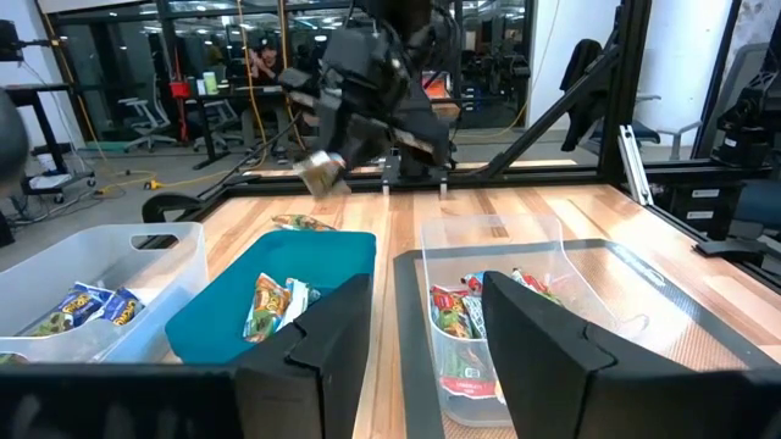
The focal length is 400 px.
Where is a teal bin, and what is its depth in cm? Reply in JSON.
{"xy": [321, 257], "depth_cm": 43.8}
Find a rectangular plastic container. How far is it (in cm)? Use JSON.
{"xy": [99, 260], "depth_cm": 44.6}
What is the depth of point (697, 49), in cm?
289.1
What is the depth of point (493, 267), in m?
0.48
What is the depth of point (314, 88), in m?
0.39
